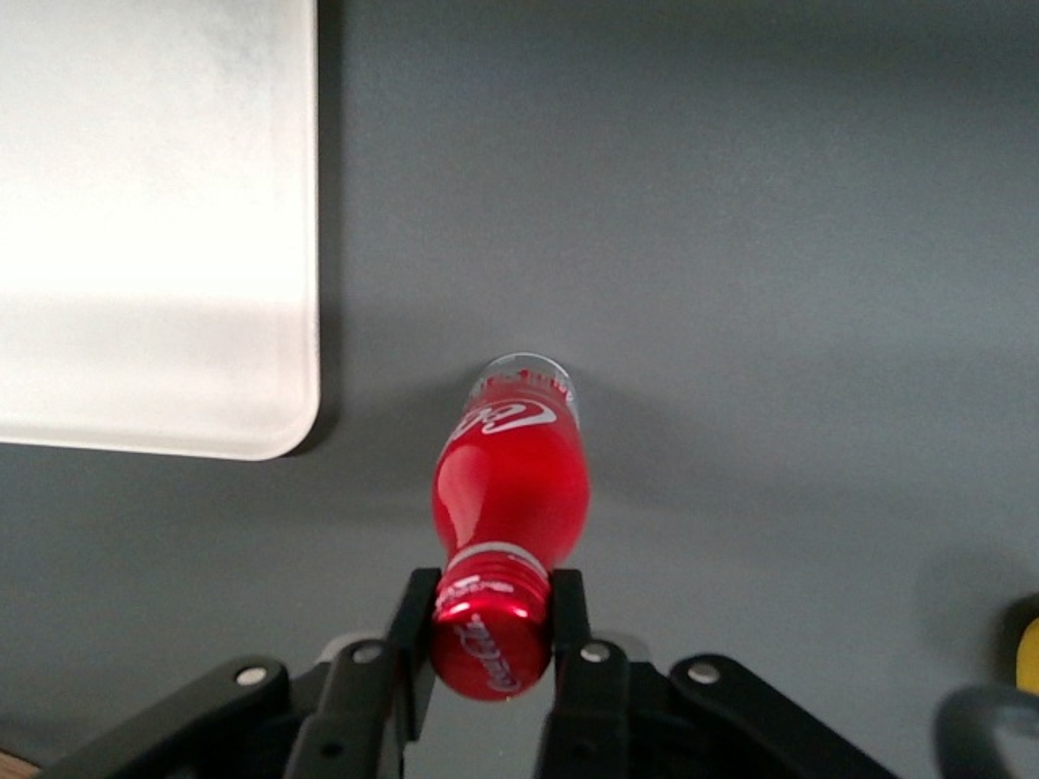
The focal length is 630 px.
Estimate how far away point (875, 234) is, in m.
0.286
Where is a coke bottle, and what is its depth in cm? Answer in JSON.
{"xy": [507, 486], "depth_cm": 17.4}
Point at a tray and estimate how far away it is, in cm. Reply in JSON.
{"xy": [155, 228], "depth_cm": 28.5}
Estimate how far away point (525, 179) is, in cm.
28.0
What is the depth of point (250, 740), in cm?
9.7
